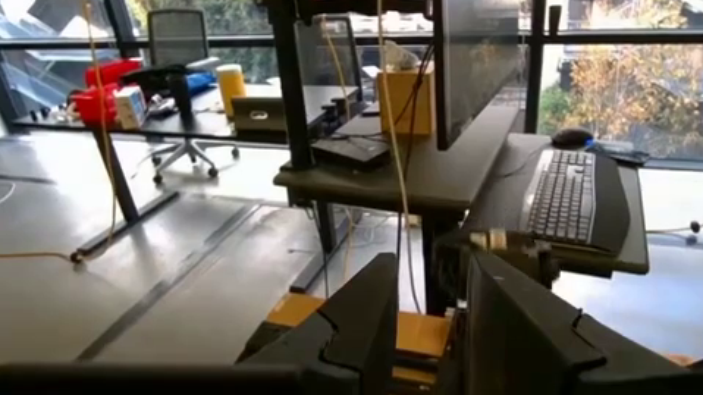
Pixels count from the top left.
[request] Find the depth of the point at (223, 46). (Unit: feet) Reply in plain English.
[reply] That's 9.8 feet.
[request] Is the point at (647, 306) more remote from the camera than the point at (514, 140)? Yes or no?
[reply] yes
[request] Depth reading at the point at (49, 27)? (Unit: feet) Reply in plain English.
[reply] 11.4 feet.
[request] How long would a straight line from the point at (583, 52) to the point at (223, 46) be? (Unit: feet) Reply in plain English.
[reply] It's about 6.9 feet.
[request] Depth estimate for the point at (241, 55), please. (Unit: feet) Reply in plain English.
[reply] I'd say 9.8 feet.
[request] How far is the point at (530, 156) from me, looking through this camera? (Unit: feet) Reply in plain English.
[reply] About 4.0 feet from the camera.
